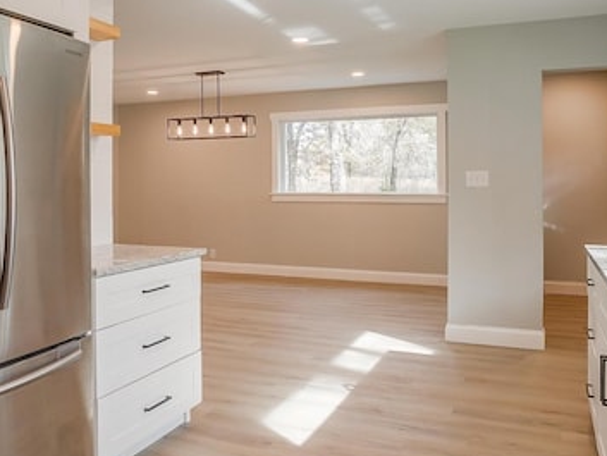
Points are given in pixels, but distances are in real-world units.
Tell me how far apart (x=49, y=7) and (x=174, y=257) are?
120 centimetres

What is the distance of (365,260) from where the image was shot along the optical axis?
22.9 ft

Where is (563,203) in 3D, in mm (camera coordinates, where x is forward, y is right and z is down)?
(5971, 2743, -265)

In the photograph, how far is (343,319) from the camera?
5.10 metres

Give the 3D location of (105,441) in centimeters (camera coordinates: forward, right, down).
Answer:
(231, -79, 85)

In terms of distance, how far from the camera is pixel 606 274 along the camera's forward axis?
210 cm

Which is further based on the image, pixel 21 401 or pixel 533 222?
pixel 533 222

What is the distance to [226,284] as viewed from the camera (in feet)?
22.3

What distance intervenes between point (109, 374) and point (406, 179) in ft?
16.7

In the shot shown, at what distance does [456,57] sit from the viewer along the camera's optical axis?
4.22m

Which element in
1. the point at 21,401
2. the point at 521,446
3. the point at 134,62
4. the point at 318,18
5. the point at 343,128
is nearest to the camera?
the point at 21,401

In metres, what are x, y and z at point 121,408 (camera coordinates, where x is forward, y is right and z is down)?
(2.39, -0.76, 0.74)

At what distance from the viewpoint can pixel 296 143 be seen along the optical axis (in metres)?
7.38

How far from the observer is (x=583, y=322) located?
16.2ft

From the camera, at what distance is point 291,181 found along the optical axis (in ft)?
24.4

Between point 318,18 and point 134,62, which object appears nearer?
point 318,18

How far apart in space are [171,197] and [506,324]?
5.15m

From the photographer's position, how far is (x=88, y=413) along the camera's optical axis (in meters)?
2.10

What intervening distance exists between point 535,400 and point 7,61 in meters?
3.06

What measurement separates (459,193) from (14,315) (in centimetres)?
333

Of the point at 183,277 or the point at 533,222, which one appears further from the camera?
the point at 533,222

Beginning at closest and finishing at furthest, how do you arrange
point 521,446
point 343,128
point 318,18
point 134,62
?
1. point 521,446
2. point 318,18
3. point 134,62
4. point 343,128

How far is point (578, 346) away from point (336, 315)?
1993 mm
